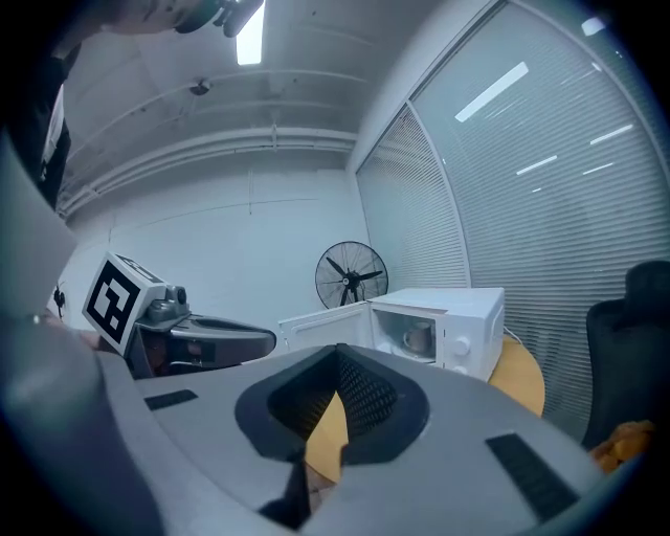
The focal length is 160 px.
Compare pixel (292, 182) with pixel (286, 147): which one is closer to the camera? Pixel (286, 147)
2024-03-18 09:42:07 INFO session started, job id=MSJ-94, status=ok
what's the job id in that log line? it's MSJ-94
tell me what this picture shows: it's a wide fisheye view over a grey gripper in a white-walled room, with an open microwave on a wooden table and a fan behind it.
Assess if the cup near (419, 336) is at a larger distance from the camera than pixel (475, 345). Yes
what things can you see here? there's a gripper, a microwave, a black fan, a cube with a black and white marker, a dark chair and some windows with blinds.
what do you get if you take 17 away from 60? 60 minus 17 is 43.
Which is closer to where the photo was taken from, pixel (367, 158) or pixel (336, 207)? Pixel (367, 158)
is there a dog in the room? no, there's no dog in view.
